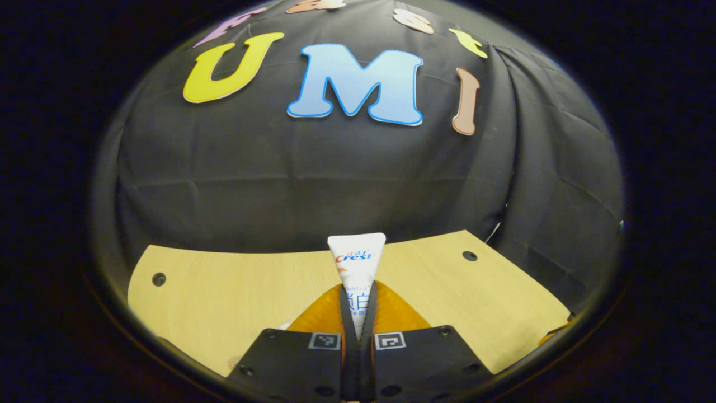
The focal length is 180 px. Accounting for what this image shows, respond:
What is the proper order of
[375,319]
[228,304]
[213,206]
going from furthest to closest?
1. [213,206]
2. [228,304]
3. [375,319]

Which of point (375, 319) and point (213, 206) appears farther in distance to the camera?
point (213, 206)

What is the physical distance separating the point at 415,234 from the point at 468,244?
21.8 centimetres

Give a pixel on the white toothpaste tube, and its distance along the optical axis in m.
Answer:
[357, 262], 0.139 m

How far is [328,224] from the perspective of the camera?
0.535 metres

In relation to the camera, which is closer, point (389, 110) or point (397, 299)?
point (397, 299)

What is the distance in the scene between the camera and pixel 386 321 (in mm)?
78

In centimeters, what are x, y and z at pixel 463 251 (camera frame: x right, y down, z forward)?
(34.2, 17.9, 48.6)

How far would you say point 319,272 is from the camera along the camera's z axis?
36.1 cm

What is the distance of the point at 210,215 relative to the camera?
396mm

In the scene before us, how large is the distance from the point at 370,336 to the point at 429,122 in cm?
61.1

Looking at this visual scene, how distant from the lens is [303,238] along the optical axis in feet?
1.740

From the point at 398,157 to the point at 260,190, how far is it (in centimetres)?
40.9

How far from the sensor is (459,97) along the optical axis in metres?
0.477

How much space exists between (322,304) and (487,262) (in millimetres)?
552

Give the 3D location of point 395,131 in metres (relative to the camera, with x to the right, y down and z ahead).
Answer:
(0.110, -0.239, 0.473)

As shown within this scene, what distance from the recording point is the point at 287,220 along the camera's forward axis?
1.598 ft

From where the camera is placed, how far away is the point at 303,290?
0.993 feet
